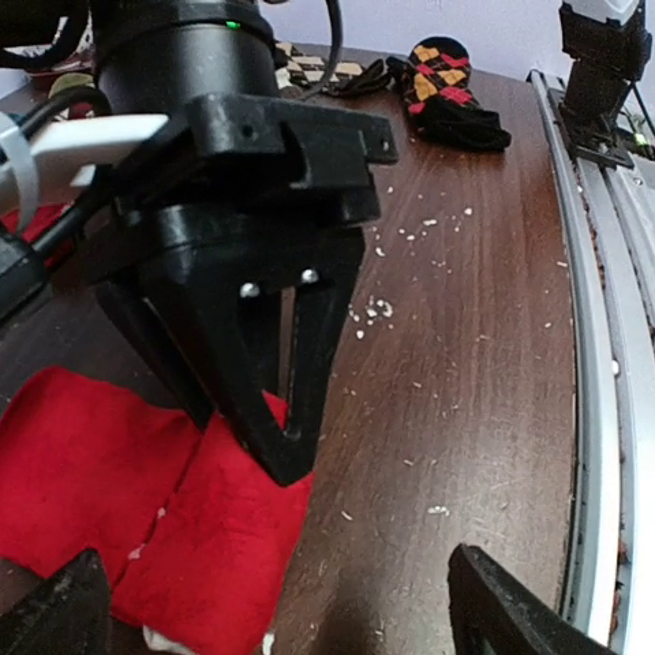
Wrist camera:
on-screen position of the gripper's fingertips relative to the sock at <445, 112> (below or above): Below.
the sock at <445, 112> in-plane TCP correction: 13.2 cm to the right, 11.8 cm up.
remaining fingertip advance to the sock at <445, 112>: 30.8 cm.
